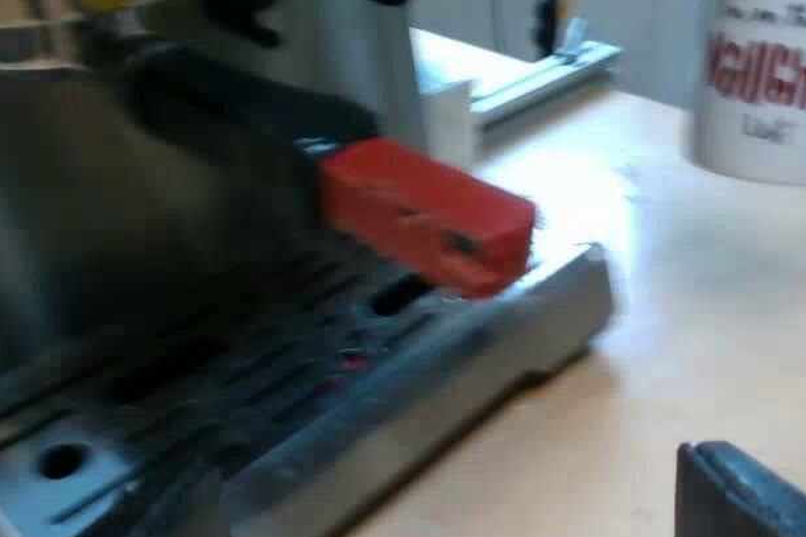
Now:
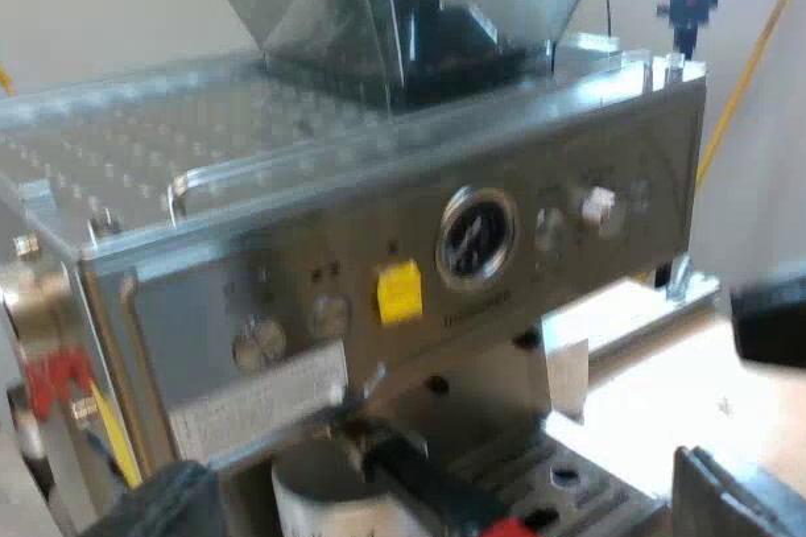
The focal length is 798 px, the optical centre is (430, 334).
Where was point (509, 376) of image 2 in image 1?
[373, 105]
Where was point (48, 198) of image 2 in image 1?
out of view
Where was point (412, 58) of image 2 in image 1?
out of view
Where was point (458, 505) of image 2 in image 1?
[288, 118]
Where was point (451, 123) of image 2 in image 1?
out of view
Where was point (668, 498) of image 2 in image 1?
[576, 243]
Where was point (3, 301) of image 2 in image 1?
out of view
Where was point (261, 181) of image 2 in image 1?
out of view
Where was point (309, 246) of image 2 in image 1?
out of view
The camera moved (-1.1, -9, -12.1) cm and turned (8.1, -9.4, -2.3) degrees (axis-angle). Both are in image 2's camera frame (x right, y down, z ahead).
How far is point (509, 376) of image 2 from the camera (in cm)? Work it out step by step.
Same point in image 1: (373, 105)
Lens distortion: small
Without the rotation = (373, 105) rotated by (-8.1, 9.4, 2.3) degrees = (511, 223)
Parallax in y = 223 - 376 = -153 px
Pixels from centre = 223 - 334 = -111 px
Depth = (focal length × move down - pixels from centre × move ahead) / parallax = (798 × (-9) - (-111) × (-12.1)) / (-153) = (-7182 - 1343.1) / (-153) = -8525.1 / (-153) = 55.7 cm
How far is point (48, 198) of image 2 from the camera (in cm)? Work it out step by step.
Same point in image 1: out of view, so can't triangulate
Depth ≈ 27.1 cm
